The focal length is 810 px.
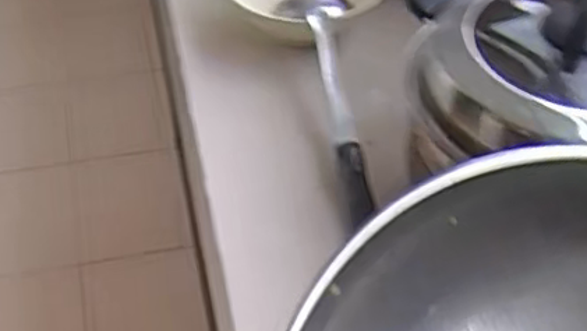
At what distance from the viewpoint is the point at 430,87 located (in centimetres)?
66.4

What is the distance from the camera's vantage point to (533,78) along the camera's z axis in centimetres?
65.7

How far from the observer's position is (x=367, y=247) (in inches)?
14.84

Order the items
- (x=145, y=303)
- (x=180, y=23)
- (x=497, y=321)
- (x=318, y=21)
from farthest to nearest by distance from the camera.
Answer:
(x=145, y=303) > (x=180, y=23) > (x=318, y=21) > (x=497, y=321)

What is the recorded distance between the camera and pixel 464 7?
695mm

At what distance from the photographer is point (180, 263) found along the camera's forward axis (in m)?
1.635

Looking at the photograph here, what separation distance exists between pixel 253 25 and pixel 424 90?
28.2cm

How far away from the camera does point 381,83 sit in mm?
1071

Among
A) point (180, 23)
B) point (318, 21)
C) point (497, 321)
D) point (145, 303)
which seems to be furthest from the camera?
point (145, 303)

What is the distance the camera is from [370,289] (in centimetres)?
38.6

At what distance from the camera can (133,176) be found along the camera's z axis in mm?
1780

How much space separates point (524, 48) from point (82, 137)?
138.9 centimetres

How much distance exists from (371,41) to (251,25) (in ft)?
0.558

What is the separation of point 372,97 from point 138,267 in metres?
0.735

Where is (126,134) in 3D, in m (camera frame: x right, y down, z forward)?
(-0.391, -0.072, 1.874)

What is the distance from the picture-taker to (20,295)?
1.651 meters

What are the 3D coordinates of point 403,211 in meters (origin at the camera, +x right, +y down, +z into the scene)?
(0.051, 0.021, 0.385)

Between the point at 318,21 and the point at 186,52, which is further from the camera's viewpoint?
the point at 186,52

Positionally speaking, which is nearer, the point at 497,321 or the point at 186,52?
the point at 497,321

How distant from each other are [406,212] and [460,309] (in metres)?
0.080

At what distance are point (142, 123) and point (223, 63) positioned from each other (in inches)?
38.66

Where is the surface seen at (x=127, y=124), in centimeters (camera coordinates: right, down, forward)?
(-39.1, -9.6, 188.8)

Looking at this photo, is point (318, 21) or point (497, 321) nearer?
point (497, 321)
